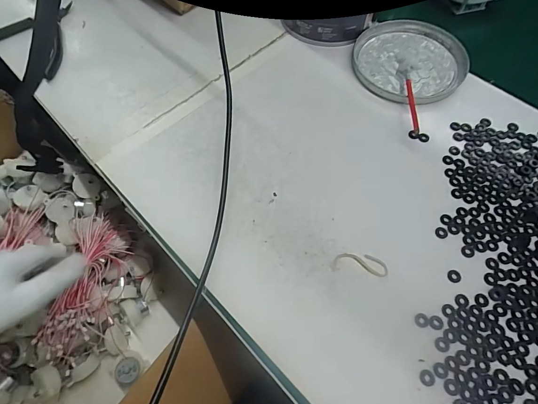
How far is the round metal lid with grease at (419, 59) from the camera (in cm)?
38.4
